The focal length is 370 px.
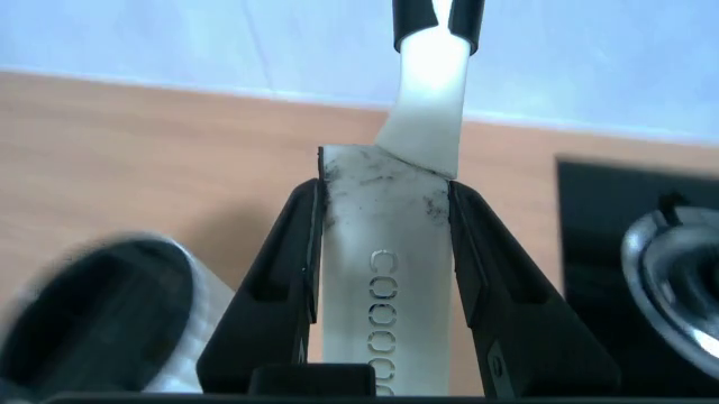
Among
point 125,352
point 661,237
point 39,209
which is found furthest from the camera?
point 39,209

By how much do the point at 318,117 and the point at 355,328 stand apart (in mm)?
598

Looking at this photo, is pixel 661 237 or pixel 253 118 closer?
pixel 661 237

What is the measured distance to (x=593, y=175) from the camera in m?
0.560

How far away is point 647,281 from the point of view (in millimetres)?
446

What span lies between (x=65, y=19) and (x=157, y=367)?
0.752 metres

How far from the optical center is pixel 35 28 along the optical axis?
72.3 cm

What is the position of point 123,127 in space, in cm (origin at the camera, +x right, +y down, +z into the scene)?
(-48.8, -15.4, 75.6)

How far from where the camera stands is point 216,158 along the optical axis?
0.680 metres

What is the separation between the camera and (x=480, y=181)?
0.578 meters

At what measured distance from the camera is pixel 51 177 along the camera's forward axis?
703mm

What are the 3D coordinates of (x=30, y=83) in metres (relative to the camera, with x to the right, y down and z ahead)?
(-0.777, -0.280, 0.863)

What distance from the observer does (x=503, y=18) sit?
48.9cm

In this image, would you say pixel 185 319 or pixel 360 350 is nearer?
pixel 360 350

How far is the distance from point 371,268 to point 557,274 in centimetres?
43.1

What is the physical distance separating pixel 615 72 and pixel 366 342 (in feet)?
1.872

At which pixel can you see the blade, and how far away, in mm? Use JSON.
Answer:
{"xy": [388, 281], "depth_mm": 129}

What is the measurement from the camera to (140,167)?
69.0 cm
